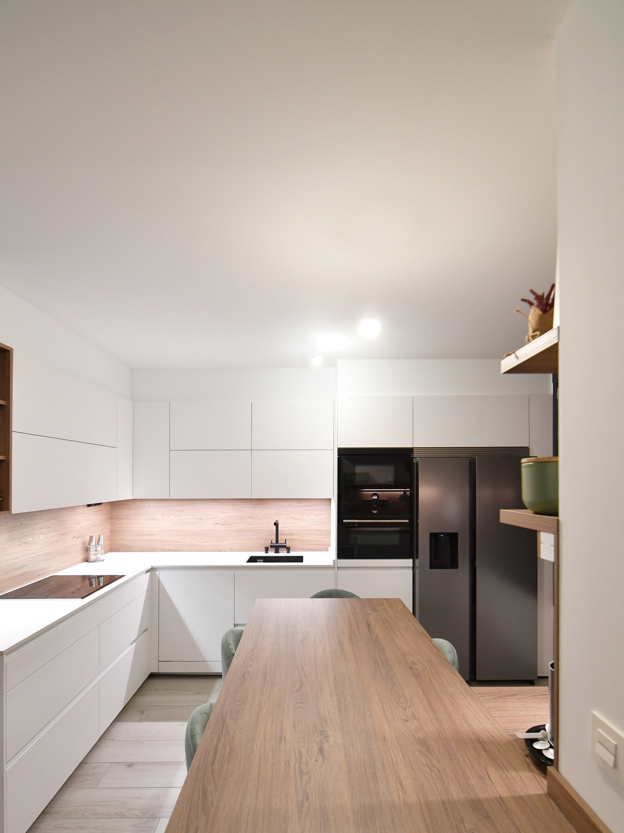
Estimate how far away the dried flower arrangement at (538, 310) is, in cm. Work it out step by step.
Edge pixels: (530, 288), (529, 342)
True size ≈ 16.3 cm
Apparent size = √((530 − 529)² + (342 − 288)²) = 54 px
Focal length ≈ 410 px
Distance = focal length × true size / apparent size = 410 × 16.3 / 54 = 123.8 cm
